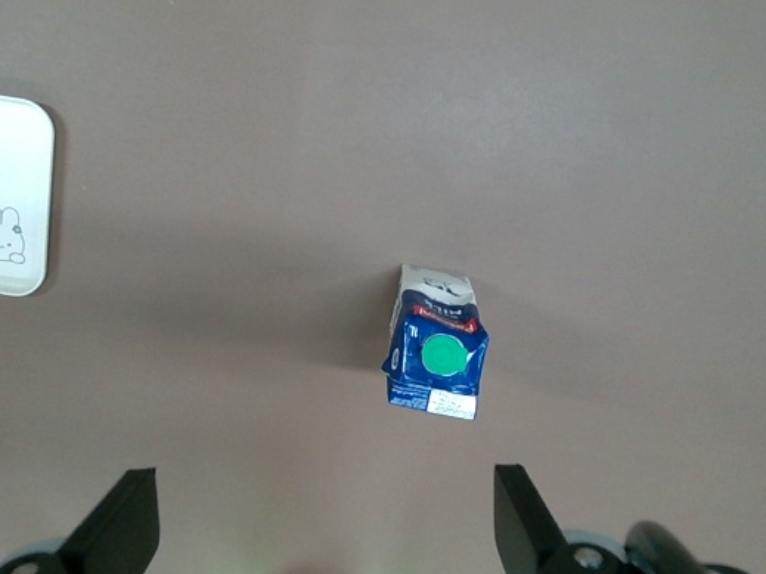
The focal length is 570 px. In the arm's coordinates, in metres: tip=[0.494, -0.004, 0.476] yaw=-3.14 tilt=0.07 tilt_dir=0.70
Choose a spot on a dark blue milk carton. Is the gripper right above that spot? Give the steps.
Dark blue milk carton: pixel (434, 362)
Going straight down, the gripper lands at: (374, 251)
Gap right in the picture: about 0.052 m
Gap up in the picture: about -0.061 m
Picture right, in the arm's axes = (cos(yaw), sin(yaw)) = (cos(-3.14), sin(-3.14)) = (-1.000, -0.002)
Picture up, in the arm's axes = (-sin(yaw), cos(yaw)) = (0.002, -1.000)
Move = gap right * picture right + gap up * picture up = 0.052 * (-1.000, -0.002) + (-0.061) * (0.002, -1.000) = (-0.052, 0.061) m
New position = tip + move = (0.494, -0.004) + (-0.052, 0.061) = (0.442, 0.057) m
Distance to move = sqrt((-0.052)^2 + 0.061^2) = 0.080 m
Lined up (within 0.02 m)? 0.080 >= 0.02, so no
